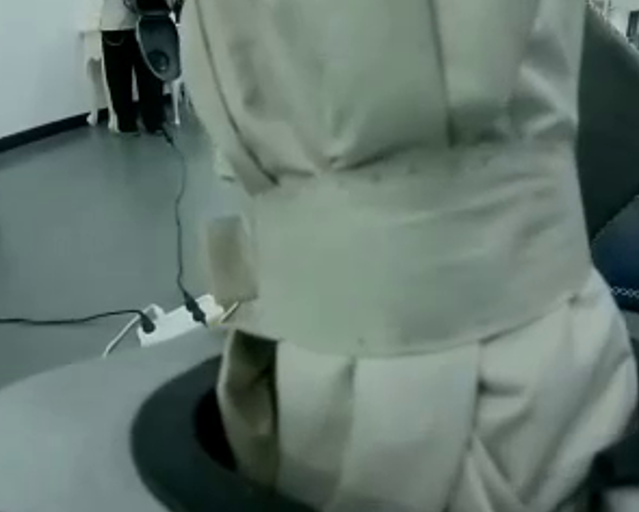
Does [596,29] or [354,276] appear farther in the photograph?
[596,29]

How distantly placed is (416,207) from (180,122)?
9.232 ft

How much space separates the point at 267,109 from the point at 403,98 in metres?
0.032

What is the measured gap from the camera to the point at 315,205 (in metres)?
0.070

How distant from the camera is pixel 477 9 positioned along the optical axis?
4.4cm

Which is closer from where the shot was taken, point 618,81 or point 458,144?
point 458,144

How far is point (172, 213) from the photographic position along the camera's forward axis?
1.420 meters

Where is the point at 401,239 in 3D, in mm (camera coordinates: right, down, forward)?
(15, -3, 61)

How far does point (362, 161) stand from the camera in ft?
0.199

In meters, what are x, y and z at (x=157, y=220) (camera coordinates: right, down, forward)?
(-0.669, -0.118, 1.377)

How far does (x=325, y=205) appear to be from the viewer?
68 millimetres

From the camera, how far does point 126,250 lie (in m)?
1.220

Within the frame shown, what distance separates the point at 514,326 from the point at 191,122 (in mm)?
2803

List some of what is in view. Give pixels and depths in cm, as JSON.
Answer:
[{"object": "umbrella", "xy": [397, 142], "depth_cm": 5.7}]

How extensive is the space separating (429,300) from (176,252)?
4.178 feet

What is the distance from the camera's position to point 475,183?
0.184 feet

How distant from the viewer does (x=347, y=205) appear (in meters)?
0.065

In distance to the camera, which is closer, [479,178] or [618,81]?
[479,178]
